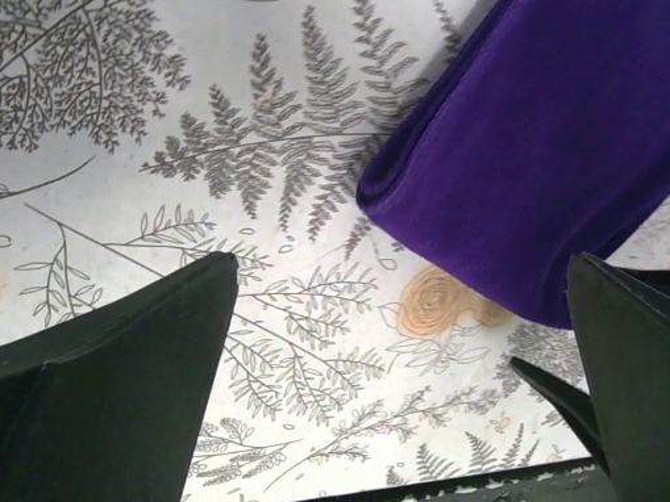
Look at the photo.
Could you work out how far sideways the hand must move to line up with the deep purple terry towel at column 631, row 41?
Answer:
Right: 0.097 metres
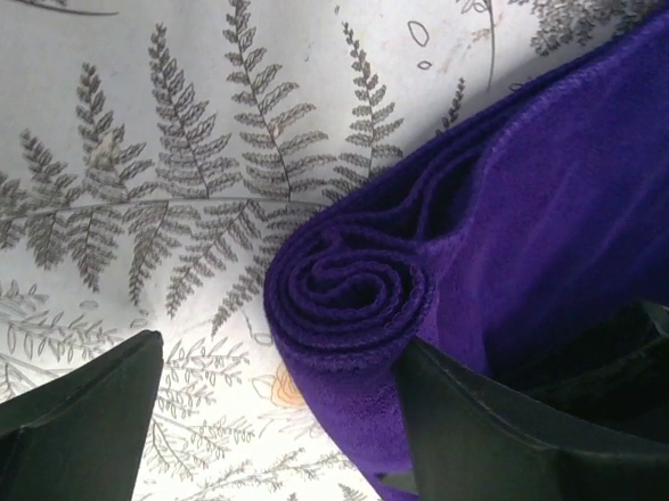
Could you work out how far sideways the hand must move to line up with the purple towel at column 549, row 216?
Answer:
Right: 0.097 metres
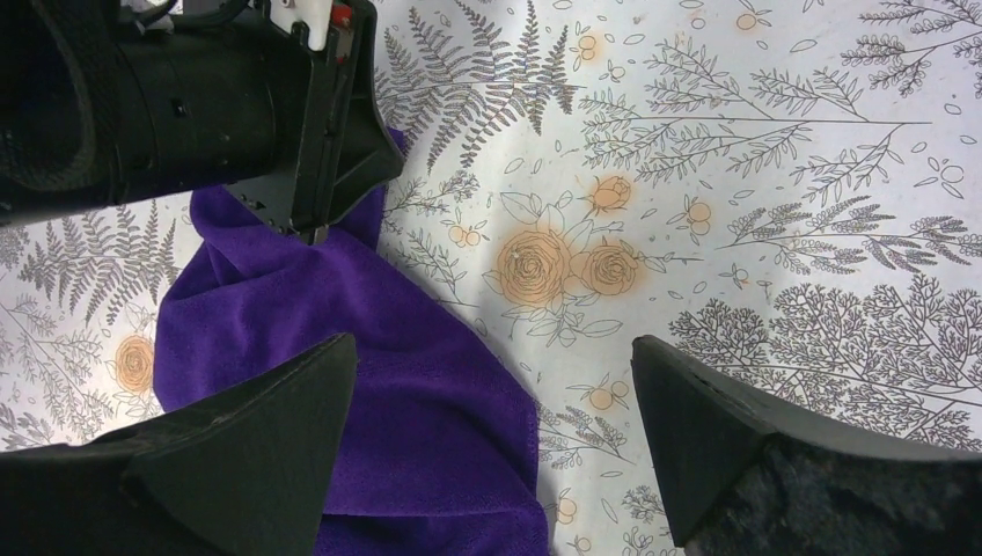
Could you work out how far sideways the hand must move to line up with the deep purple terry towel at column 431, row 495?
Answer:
Left: 0.029 metres
